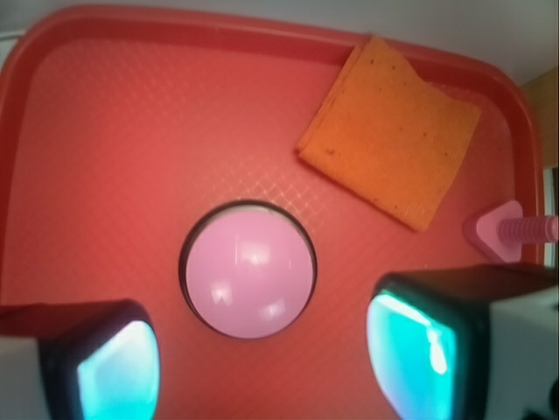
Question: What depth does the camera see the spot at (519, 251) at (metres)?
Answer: Approximately 0.197 metres.

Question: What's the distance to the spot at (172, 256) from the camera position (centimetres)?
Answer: I'd say 18.4 centimetres.

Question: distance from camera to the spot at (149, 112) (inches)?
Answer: That's 7.5 inches.

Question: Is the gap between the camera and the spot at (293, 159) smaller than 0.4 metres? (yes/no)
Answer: yes

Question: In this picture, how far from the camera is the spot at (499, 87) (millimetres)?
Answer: It's 215 millimetres away.

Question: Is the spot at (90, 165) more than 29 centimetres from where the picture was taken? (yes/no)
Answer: no

